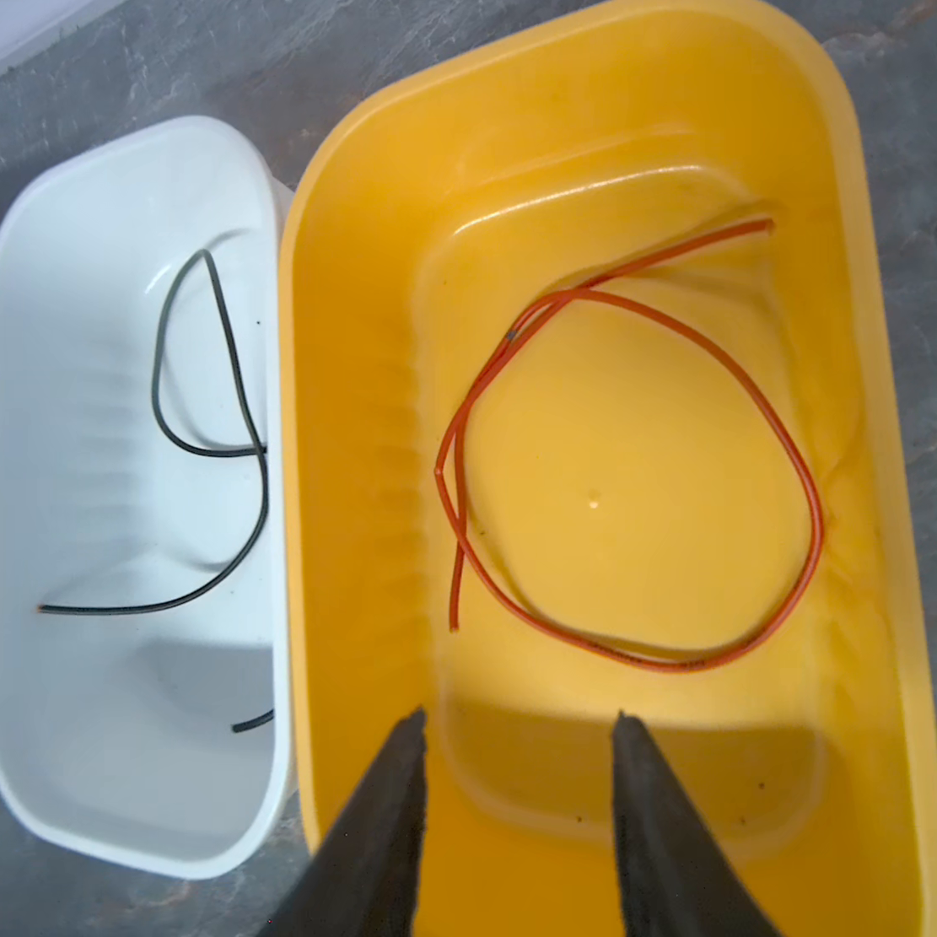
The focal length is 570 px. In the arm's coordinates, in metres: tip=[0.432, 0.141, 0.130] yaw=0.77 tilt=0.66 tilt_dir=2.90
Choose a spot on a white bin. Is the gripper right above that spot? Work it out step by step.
White bin: at (129, 773)
Where the gripper would land: (634, 606)
Error right in the image ≈ -0.203 m
Error up in the image ≈ -0.072 m
Image right, in the arm's axes = (cos(yaw), sin(yaw)) = (cos(0.77), sin(0.77)) = (0.718, 0.696)
Image up, in the arm's axes = (-sin(yaw), cos(yaw)) = (-0.696, 0.718)
Move = error right · image right + error up · image up = -0.203 · (0.718, 0.696) + (-0.072) · (-0.696, 0.718) = (-0.096, -0.193) m
Goal = tip + move = (0.432, 0.141) + (-0.096, -0.193) = (0.336, -0.052) m
Distance to move = √((-0.096)² + (-0.193)²) = 0.216 m
Lined up (within 0.02 m)? 0.216 ≥ 0.02, so no
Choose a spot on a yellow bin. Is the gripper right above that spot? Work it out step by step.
Yellow bin: at (652, 120)
Where the gripper would land: (634, 606)
Error right in the image ≈ 0.014 m
Error up in the image ≈ 0.145 m
Image right, in the arm's axes = (cos(yaw), sin(yaw)) = (cos(0.77), sin(0.77)) = (0.718, 0.696)
Image up, in the arm's axes = (-sin(yaw), cos(yaw)) = (-0.696, 0.718)
Move = error right · image right + error up · image up = 0.014 · (0.718, 0.696) + 0.145 · (-0.696, 0.718) = (-0.091, 0.114) m
Goal = tip + move = (0.432, 0.141) + (-0.091, 0.114) = (0.341, 0.255) m
Distance to move = √((-0.091)² + 0.114²) = 0.146 m
Lined up (within 0.02 m)? 0.146 ≥ 0.02, so no
